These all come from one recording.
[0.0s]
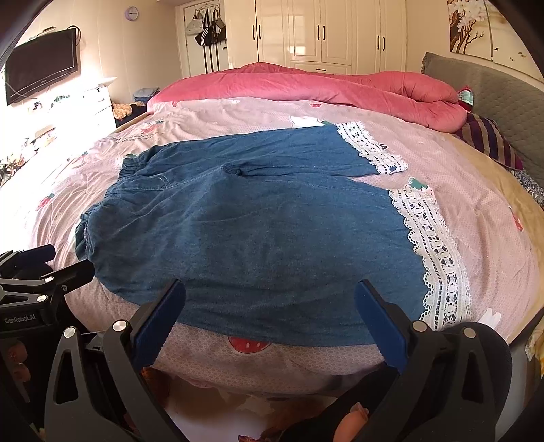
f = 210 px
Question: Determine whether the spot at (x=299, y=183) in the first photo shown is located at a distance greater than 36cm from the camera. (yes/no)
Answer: No.

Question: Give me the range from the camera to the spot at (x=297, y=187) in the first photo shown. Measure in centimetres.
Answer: 26.2cm.

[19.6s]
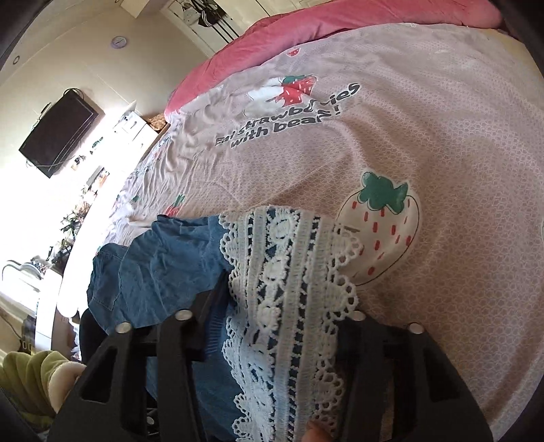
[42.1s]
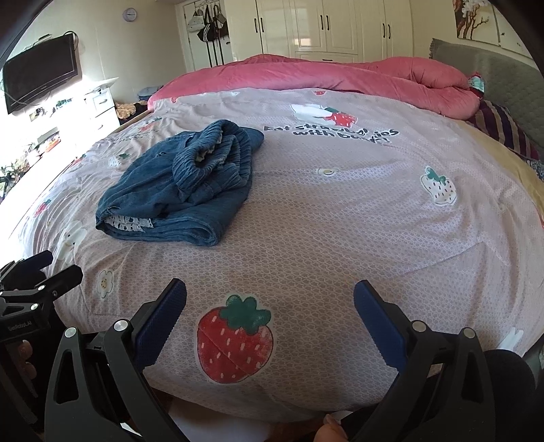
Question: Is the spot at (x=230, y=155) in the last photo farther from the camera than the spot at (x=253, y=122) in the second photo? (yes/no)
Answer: No.

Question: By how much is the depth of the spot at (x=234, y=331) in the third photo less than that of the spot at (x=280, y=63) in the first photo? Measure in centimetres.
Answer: 196.1cm.

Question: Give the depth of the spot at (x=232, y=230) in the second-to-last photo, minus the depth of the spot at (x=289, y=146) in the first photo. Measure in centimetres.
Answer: -24.8cm.

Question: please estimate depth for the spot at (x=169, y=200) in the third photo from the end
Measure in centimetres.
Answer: 24.6cm.

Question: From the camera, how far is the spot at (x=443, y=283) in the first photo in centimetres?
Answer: 14.2cm.

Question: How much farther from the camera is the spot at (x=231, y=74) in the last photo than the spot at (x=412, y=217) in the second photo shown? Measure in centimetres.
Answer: 57.8cm.

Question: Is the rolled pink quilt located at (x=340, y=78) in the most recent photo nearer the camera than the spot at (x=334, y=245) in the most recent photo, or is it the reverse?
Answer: The spot at (x=334, y=245) in the most recent photo.

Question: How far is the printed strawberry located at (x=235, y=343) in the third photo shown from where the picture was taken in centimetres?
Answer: 12.6cm.

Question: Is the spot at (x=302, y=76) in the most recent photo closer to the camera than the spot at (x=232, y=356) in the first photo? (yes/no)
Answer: No.

